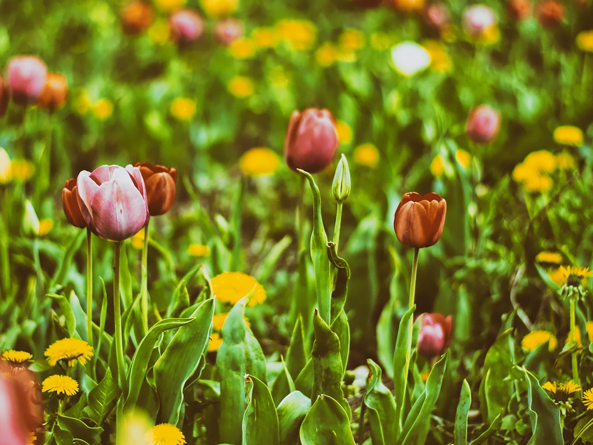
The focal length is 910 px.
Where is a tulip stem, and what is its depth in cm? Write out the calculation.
Position in the image: (118, 314)
Opposite edges: (115, 241), (124, 391)
Span in pixels = sqrt((124 - 115)**2 + (391 - 241)**2) = 150 px
Real span ~ 11.0 cm
Depth = focal length * real span / span in pixels = 910 * 11.0 / 150 = 66.7 cm
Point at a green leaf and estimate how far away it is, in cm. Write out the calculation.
Position in the image: (180, 363)
Opposite edges: (157, 421), (210, 299)
Span in pixels = sqrt((210 - 157)**2 + (421 - 299)**2) = 133 px
Real span ~ 10.0 cm
Depth = focal length * real span / span in pixels = 910 * 10.0 / 133 = 68.4 cm
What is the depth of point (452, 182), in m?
0.933
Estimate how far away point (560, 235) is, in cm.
93.9
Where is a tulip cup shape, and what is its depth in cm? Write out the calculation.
Position in the image: (113, 201)
Opposite edges: (98, 168), (130, 237)
Span in pixels = sqrt((130 - 98)**2 + (237 - 168)**2) = 76 px
Real span ~ 5.4 cm
Depth = focal length * real span / span in pixels = 910 * 5.4 / 76 = 64.7 cm
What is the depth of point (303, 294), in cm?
80.2
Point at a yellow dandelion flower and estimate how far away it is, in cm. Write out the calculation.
Position in the image: (237, 288)
Opposite edges: (212, 283), (266, 294)
Span in pixels = sqrt((266 - 212)**2 + (294 - 283)**2) = 55 px
Real span ~ 4.9 cm
Depth = focal length * real span / span in pixels = 910 * 4.9 / 55 = 81.1 cm
